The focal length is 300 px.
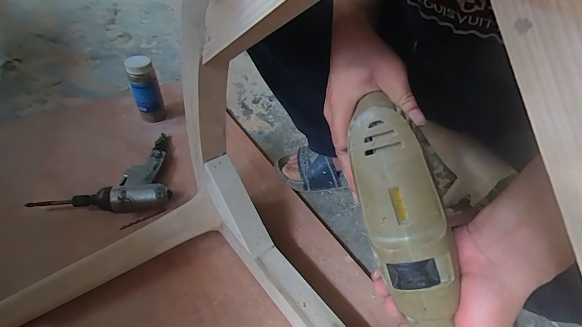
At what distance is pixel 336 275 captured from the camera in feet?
1.59

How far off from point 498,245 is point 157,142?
1.973 feet

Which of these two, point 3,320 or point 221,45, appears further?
point 3,320

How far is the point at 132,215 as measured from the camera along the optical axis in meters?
0.53

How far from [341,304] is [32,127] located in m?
0.87

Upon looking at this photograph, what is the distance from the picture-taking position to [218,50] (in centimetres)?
29.1

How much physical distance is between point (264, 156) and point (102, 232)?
334 mm

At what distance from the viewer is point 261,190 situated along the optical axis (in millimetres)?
594

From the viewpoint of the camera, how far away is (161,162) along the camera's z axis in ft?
1.96

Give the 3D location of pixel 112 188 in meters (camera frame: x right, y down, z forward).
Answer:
(-0.301, 0.043, 0.512)

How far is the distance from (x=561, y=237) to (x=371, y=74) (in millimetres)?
189

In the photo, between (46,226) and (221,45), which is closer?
(221,45)

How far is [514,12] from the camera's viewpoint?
0.389ft

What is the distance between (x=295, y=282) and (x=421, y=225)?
0.25 metres

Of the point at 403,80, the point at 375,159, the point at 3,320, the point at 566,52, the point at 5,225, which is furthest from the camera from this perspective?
the point at 5,225

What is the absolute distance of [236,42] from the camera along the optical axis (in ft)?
0.89

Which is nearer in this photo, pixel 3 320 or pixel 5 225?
pixel 3 320

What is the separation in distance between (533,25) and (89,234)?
2.046 feet

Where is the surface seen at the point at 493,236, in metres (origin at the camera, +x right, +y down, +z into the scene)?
(0.158, 0.057, 0.238)

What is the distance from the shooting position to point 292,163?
0.65 metres

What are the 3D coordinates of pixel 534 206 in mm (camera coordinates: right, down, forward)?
(184, 32, 230)

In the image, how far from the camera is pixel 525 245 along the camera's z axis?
222mm

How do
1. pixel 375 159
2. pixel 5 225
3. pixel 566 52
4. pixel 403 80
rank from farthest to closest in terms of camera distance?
1. pixel 5 225
2. pixel 403 80
3. pixel 375 159
4. pixel 566 52
